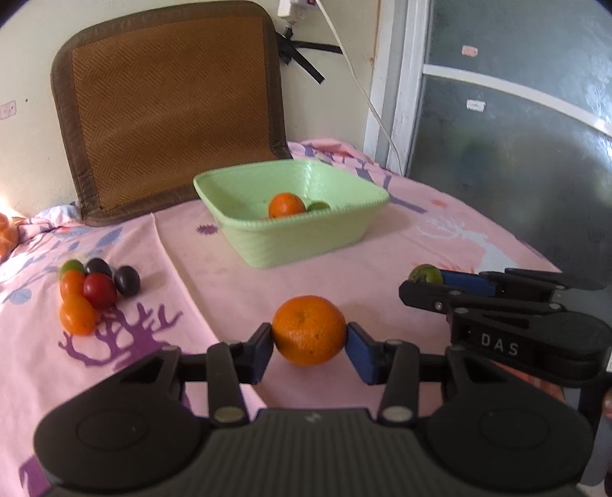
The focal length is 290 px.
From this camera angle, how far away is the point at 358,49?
51.1 centimetres

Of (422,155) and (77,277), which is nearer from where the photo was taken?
(77,277)

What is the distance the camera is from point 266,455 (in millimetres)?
46

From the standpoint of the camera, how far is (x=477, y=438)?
0.149 ft

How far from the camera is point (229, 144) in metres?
0.457

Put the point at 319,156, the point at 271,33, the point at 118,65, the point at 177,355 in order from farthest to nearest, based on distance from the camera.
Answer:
1. the point at 319,156
2. the point at 271,33
3. the point at 118,65
4. the point at 177,355

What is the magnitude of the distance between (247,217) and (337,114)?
400 millimetres

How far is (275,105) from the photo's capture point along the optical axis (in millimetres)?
465

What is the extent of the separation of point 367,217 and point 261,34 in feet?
1.277

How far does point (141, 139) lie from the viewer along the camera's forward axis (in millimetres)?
356

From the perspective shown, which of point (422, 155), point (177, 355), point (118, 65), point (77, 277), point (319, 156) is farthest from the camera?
point (422, 155)

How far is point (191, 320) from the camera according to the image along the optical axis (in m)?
0.191

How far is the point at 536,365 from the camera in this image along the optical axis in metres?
0.089

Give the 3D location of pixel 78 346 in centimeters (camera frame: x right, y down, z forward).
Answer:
(-17.5, 6.2, 15.1)

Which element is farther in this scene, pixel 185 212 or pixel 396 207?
pixel 396 207

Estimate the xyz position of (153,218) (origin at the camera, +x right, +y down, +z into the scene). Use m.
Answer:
(-0.198, -0.056, 0.311)

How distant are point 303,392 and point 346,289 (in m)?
0.103

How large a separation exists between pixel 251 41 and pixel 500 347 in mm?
527

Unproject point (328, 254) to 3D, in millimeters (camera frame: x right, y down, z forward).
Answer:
(14, -9, 277)

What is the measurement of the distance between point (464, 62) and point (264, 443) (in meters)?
0.638

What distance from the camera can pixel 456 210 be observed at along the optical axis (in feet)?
1.356

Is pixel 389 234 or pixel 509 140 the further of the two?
pixel 509 140

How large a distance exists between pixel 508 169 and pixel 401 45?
378mm
